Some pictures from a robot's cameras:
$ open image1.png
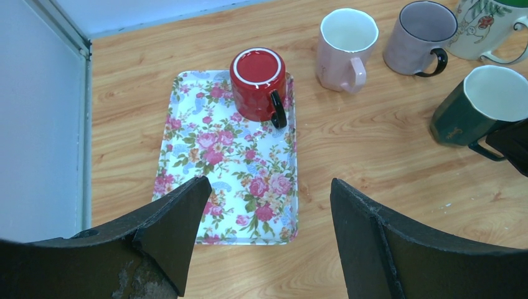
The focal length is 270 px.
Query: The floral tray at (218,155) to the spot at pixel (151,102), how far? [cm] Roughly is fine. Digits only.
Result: 17
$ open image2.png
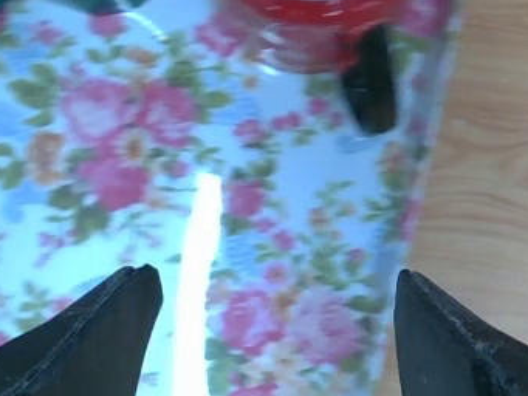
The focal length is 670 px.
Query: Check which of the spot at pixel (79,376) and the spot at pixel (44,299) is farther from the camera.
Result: spot at pixel (44,299)
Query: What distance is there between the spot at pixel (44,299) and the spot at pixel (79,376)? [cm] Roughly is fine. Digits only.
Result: 22
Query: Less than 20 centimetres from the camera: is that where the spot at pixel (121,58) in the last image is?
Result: No
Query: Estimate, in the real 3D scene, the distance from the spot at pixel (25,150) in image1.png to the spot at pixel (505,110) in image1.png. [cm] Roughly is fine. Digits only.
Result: 65
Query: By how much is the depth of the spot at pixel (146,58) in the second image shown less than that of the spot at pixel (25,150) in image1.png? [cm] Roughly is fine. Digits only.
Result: 9
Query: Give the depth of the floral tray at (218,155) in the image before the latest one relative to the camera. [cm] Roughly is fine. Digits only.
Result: 43
